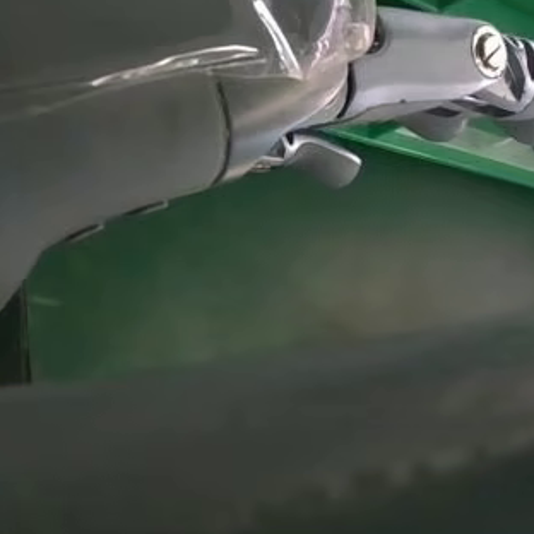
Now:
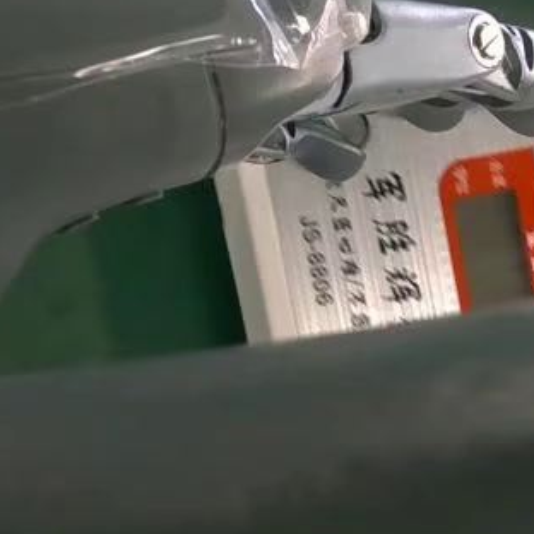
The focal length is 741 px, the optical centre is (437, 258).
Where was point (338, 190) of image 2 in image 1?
hidden
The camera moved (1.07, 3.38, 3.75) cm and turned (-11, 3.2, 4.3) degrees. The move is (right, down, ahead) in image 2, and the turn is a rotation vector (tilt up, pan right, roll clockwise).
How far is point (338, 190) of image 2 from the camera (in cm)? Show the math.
Same point in image 1: hidden, so can't triangulate
Depth ≈ 17.4 cm
